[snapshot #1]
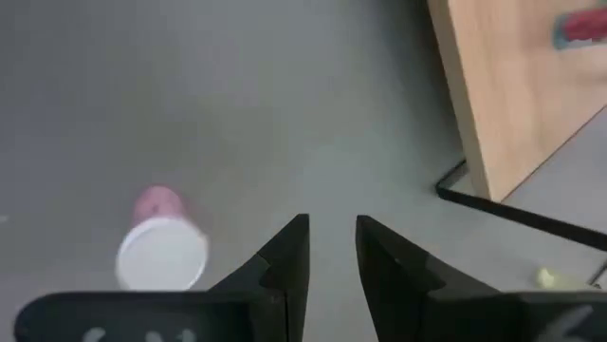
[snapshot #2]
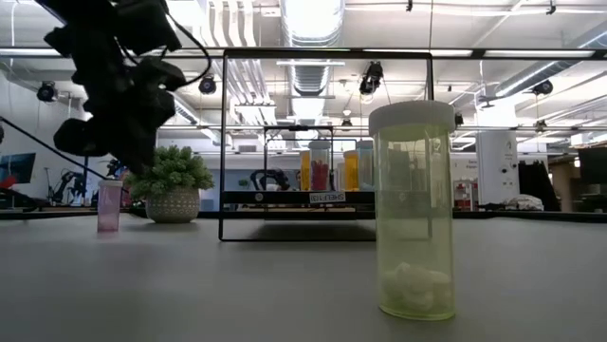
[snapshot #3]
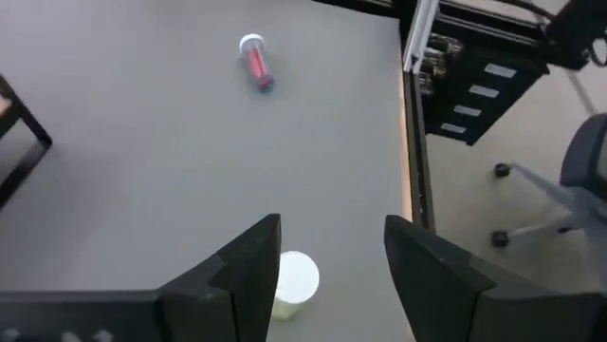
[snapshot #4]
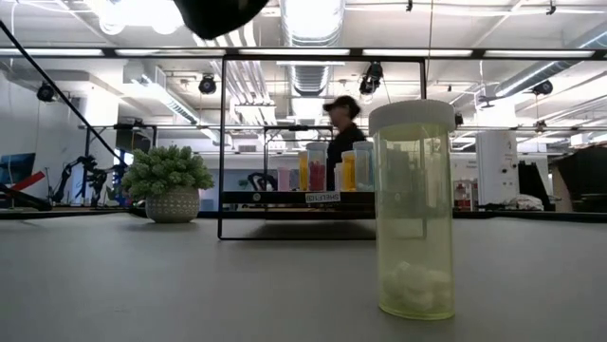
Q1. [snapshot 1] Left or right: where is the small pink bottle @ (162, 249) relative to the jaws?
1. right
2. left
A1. 2.

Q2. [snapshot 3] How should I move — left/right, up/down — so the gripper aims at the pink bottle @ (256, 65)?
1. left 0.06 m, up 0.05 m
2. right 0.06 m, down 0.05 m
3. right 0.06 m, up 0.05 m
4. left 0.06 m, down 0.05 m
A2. 1.

